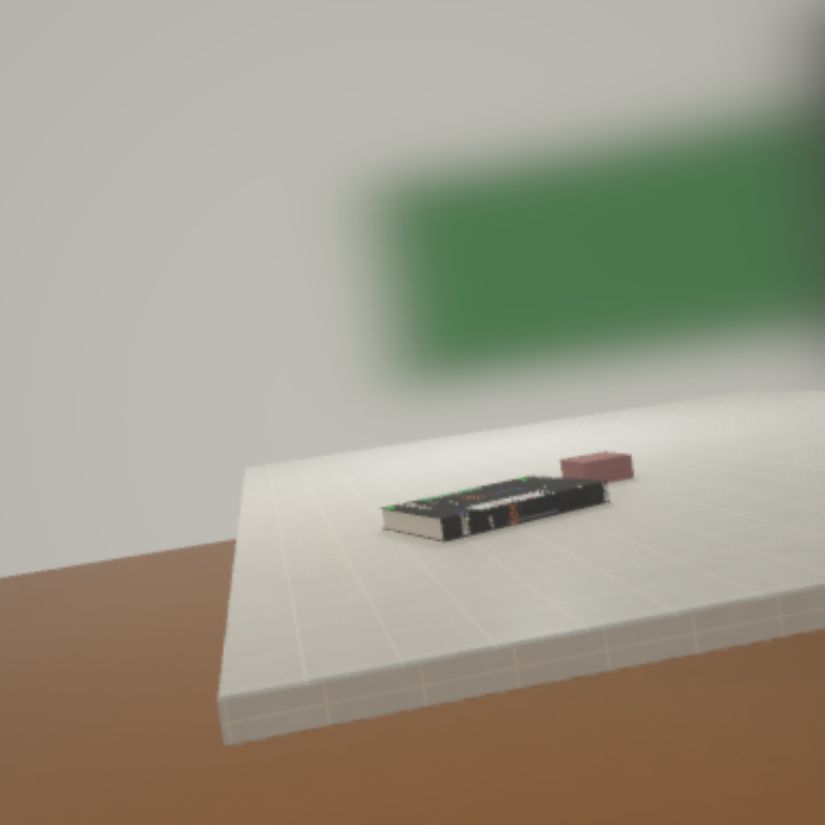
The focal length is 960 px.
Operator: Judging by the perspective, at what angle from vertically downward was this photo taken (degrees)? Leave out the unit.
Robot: 87
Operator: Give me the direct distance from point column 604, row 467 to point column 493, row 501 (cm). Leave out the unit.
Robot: 22.5
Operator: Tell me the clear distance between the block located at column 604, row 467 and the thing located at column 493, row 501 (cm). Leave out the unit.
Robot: 5.6
